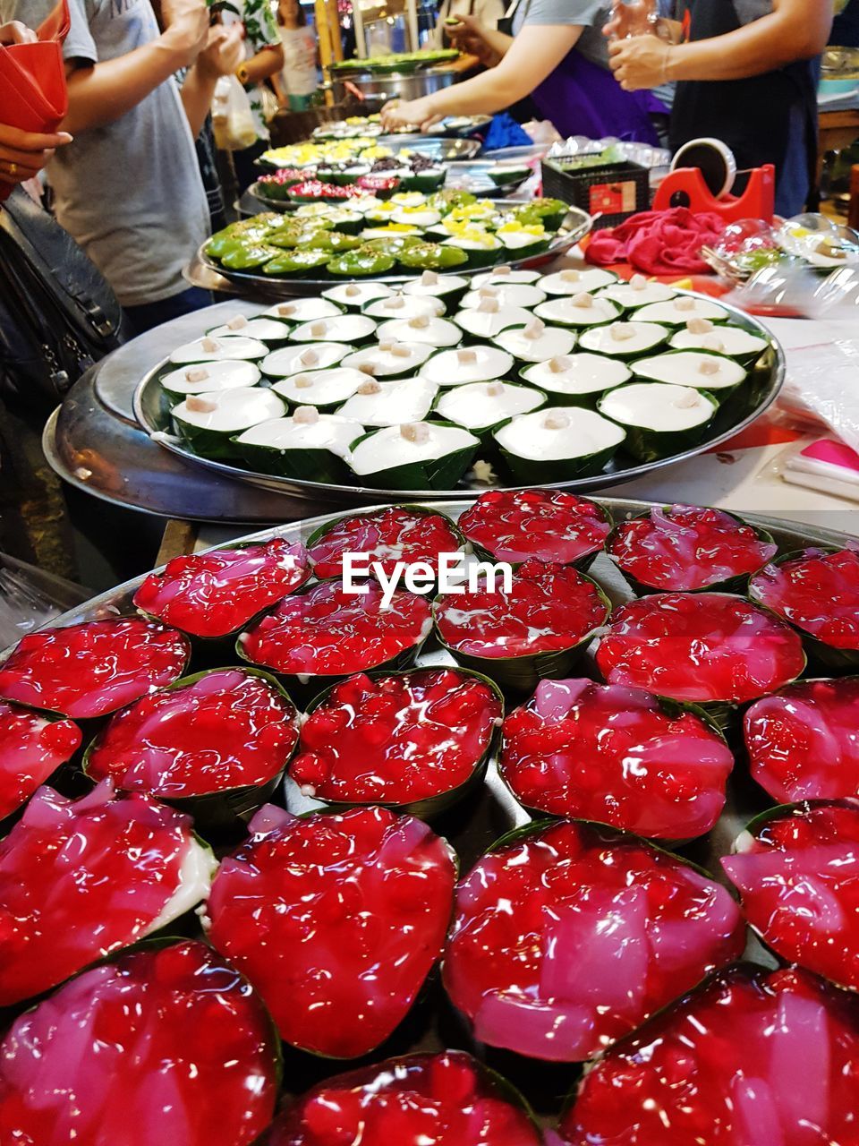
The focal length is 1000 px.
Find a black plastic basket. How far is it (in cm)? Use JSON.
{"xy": [599, 188], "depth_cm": 146.0}
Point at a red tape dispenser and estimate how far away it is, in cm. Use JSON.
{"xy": [716, 183], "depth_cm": 142.2}
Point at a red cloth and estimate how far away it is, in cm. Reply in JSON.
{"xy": [658, 242], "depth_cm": 132.5}
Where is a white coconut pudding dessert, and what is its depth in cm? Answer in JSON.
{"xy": [577, 377], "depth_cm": 98.1}
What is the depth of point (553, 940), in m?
0.55
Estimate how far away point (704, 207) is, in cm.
139.8
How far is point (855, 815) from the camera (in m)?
0.58
